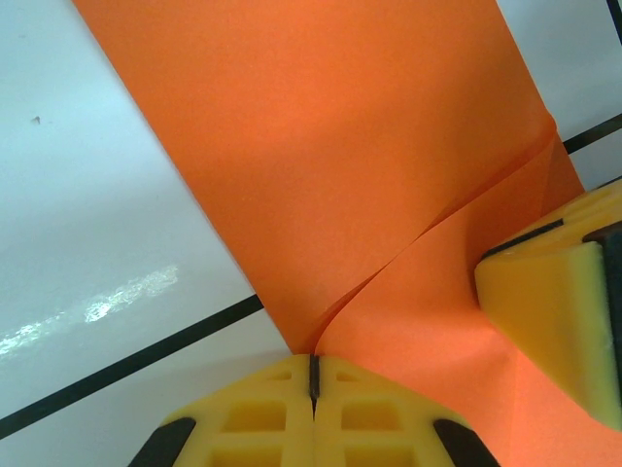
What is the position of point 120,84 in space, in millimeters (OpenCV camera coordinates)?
(-43, -34, 87)

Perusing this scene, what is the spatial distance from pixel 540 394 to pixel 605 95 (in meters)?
0.090

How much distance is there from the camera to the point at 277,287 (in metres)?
0.095

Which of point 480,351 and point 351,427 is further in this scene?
point 480,351

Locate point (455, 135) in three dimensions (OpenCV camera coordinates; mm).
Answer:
(39, -27, 103)

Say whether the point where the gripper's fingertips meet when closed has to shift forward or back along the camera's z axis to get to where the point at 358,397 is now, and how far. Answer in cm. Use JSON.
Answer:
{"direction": "back", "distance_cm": 2.4}

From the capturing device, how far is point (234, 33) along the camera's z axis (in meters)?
0.091

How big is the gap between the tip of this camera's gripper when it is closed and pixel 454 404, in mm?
42

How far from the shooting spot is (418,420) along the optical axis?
0.062 m

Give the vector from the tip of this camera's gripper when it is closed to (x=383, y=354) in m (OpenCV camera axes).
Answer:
(0.018, -0.004, 0.005)

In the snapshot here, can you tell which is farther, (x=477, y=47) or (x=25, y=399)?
(x=477, y=47)

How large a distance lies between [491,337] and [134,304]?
9.3cm

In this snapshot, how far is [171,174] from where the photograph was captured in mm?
89

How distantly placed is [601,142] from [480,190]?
4.4 centimetres

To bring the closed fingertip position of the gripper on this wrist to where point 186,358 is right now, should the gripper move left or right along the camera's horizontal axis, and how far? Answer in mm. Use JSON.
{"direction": "left", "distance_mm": 31}

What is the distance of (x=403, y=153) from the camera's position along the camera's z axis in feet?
0.330

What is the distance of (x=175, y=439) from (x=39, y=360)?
0.158 feet

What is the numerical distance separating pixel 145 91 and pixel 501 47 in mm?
95

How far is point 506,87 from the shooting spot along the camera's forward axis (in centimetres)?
10.6

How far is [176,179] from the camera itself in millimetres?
90

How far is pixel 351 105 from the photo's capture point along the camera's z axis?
97mm

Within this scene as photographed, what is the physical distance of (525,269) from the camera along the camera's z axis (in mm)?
80

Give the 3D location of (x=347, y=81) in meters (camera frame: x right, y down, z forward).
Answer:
(0.010, -0.039, 0.097)

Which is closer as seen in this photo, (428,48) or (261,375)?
(261,375)

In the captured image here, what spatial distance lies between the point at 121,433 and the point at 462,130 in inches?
4.48
